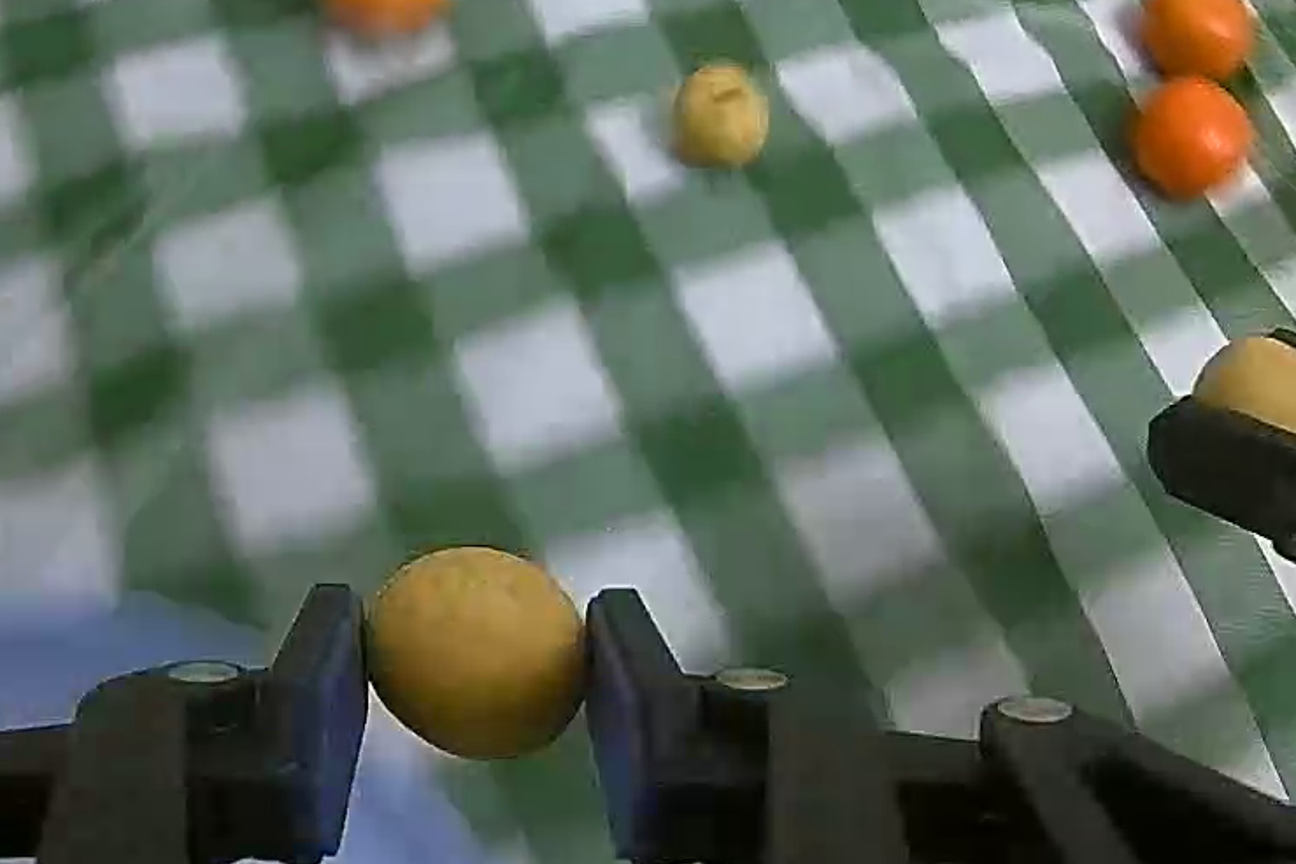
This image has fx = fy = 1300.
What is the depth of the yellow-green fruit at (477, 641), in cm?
13.6
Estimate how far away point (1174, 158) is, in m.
0.339
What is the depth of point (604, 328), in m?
0.312
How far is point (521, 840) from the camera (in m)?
0.245
